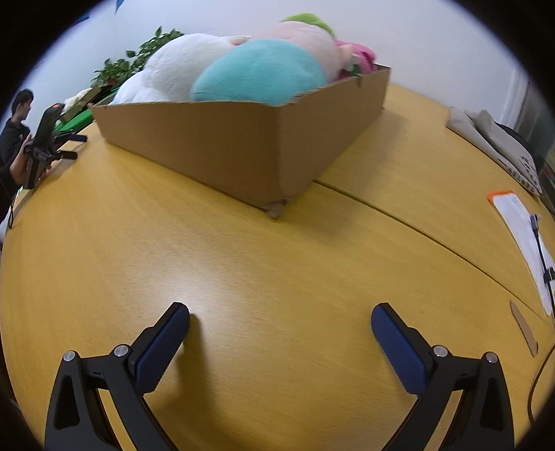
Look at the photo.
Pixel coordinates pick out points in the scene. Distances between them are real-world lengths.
Distance between point x=344, y=145 and point x=150, y=400 please around 10.8 in
Can you tell me which is farther away, point x=405, y=148 or point x=101, y=307? point x=405, y=148
How much further from the camera does point x=344, y=145 appear to be than point x=168, y=321? around 5.2 in
